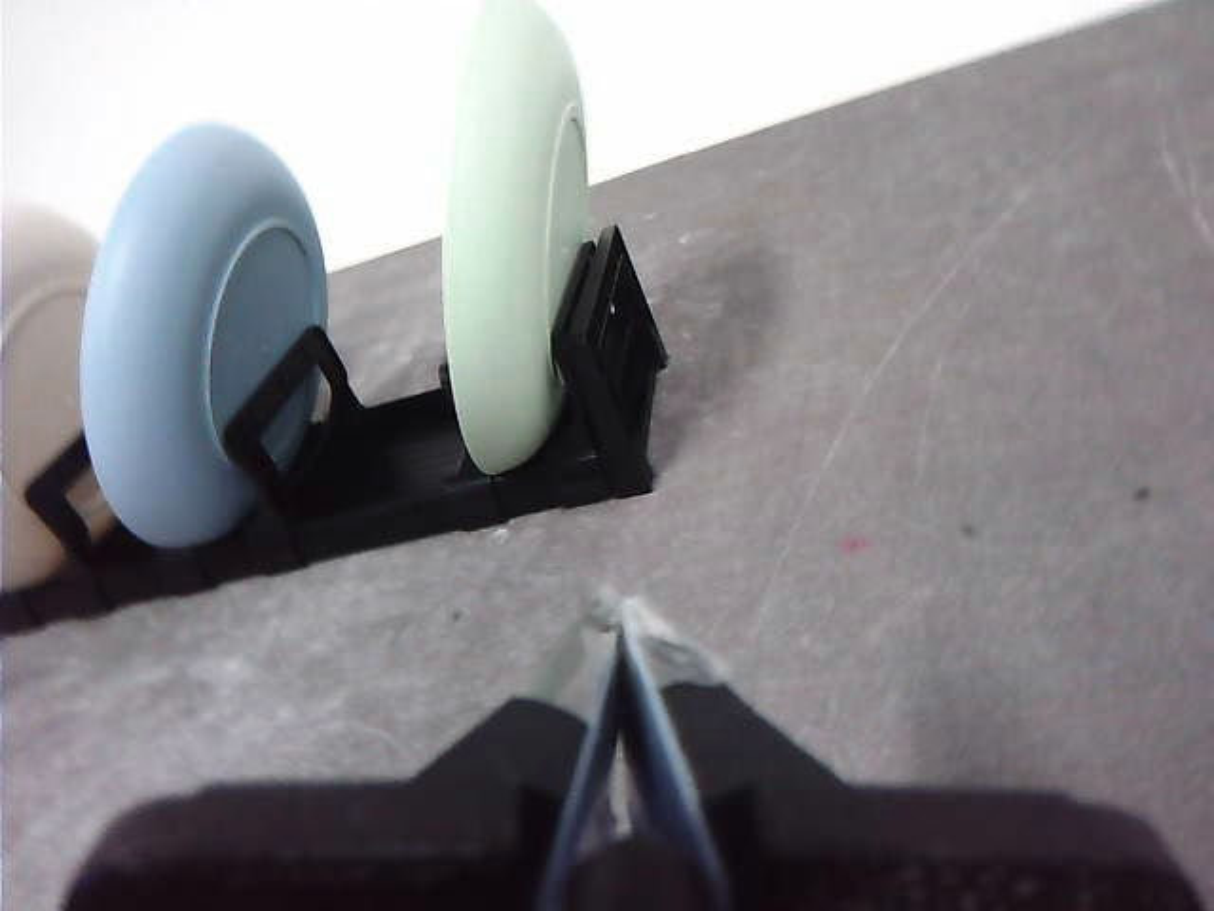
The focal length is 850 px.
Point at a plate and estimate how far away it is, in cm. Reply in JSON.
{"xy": [209, 274], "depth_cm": 34.9}
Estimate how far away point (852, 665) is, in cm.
26.1
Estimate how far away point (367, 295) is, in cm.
74.1
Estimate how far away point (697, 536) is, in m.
0.33
